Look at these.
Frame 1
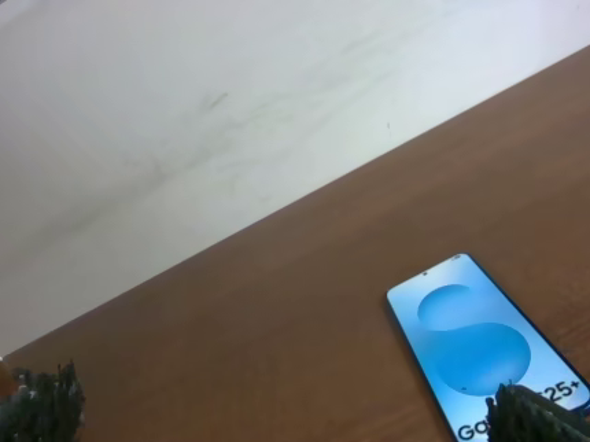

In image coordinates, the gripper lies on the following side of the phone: left.
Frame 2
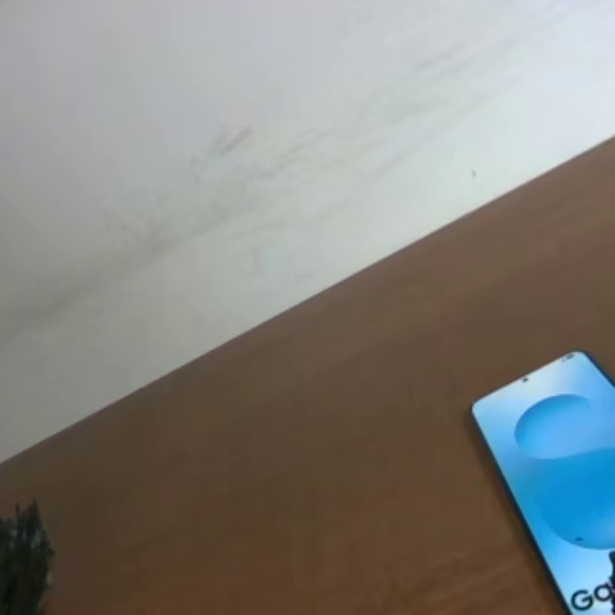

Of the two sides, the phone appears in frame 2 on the right.
